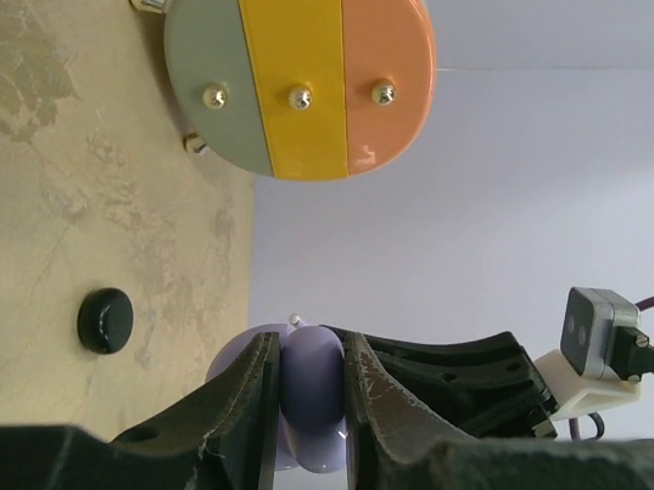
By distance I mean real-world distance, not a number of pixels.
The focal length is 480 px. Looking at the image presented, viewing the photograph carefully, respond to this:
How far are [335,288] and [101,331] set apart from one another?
0.499m

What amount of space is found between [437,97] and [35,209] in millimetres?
703

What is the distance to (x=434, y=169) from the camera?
32.21 inches

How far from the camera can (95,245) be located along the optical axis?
351 millimetres

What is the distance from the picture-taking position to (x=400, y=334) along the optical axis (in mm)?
787

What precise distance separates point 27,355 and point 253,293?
527 millimetres

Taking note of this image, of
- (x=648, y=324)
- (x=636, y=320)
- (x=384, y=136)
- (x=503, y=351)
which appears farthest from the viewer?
(x=648, y=324)

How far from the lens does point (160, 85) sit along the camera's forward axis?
1.484 feet

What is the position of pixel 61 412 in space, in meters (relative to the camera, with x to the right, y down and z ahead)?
(-0.177, 0.112, 0.312)

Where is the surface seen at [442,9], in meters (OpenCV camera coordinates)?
(0.165, -0.336, 0.679)

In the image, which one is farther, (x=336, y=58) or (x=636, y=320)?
(x=336, y=58)

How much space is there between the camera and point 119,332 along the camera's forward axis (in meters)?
0.349

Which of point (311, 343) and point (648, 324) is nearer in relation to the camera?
point (311, 343)

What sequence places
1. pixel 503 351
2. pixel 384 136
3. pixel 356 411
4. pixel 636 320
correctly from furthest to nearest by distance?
1. pixel 384 136
2. pixel 503 351
3. pixel 636 320
4. pixel 356 411

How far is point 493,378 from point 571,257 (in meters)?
0.658

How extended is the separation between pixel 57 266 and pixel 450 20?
2.086 feet

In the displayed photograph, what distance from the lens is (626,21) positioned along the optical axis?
695mm

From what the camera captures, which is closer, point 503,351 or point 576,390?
point 576,390

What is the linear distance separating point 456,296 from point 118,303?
1.898 feet

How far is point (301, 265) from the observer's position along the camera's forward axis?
2.644ft

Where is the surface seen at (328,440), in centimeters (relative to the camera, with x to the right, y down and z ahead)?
(0.0, 5.7, 13.5)

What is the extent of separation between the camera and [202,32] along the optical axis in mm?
393

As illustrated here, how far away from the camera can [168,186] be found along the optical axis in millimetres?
474
